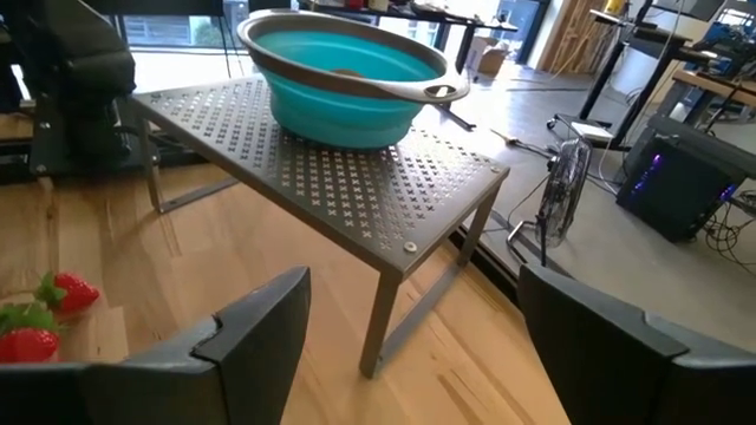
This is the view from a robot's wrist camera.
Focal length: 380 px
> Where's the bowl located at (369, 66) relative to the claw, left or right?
Left.
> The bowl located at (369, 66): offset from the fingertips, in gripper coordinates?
3.0 cm left, 5.8 cm up, 37.4 cm forward.
